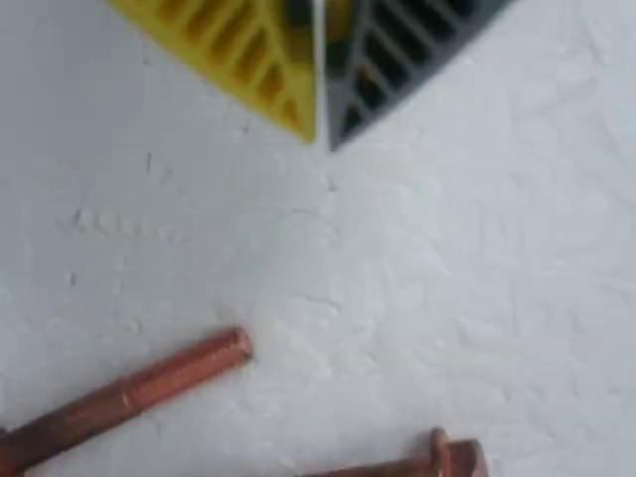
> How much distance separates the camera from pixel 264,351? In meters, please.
Maybe 0.193 m.
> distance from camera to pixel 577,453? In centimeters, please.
It's about 17.6 cm away.
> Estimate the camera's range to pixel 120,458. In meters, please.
About 0.186 m from the camera.
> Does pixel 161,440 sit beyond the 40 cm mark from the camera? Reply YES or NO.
NO
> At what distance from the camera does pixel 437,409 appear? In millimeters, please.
Roughly 183 mm.
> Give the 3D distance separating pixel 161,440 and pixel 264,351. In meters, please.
I'd say 0.055 m.
